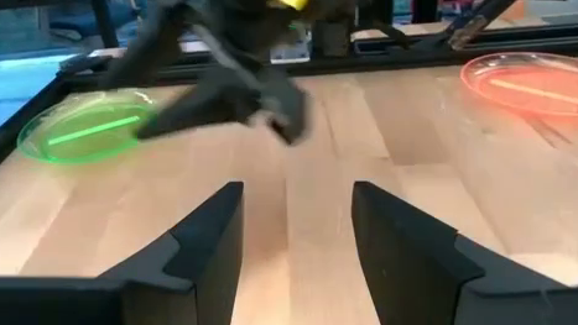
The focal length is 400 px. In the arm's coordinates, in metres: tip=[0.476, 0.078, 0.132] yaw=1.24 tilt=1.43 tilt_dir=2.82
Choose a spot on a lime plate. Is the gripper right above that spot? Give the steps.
Lime plate: at (89, 130)
Going straight down, the gripper lands: below the picture
Gap right in the picture ≈ -0.211 m
Gap up in the picture ≈ 0.302 m
Picture right, in the arm's axes = (cos(yaw), sin(yaw)) = (cos(1.24), sin(1.24)) = (0.325, 0.946)
Picture up, in the arm's axes = (-sin(yaw), cos(yaw)) = (-0.946, 0.325)
Move = gap right * picture right + gap up * picture up = -0.211 * (0.325, 0.946) + 0.302 * (-0.946, 0.325) = (-0.354, -0.101) m
Target = tip + move = (0.476, 0.078) + (-0.354, -0.101) = (0.122, -0.023) m
Length of the move = sqrt((-0.354)^2 + (-0.101)^2) = 0.368 m
Lined up (within 0.02 m)? 0.368 >= 0.02, so no
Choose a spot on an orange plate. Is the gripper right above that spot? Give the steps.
Orange plate: at (551, 87)
Going straight down, the gripper lands: below the picture
Gap right in the picture ≈ 0.294 m
Gap up in the picture ≈ 0.310 m
Picture right, in the arm's axes = (cos(yaw), sin(yaw)) = (cos(1.24), sin(1.24)) = (0.325, 0.946)
Picture up, in the arm's axes = (-sin(yaw), cos(yaw)) = (-0.946, 0.325)
Move = gap right * picture right + gap up * picture up = 0.294 * (0.325, 0.946) + 0.310 * (-0.946, 0.325) = (-0.198, 0.379) m
Target = tip + move = (0.476, 0.078) + (-0.198, 0.379) = (0.278, 0.457) m
Length of the move = sqrt((-0.198)^2 + 0.379^2) = 0.428 m
Lined up (within 0.02 m)? 0.428 >= 0.02, so no
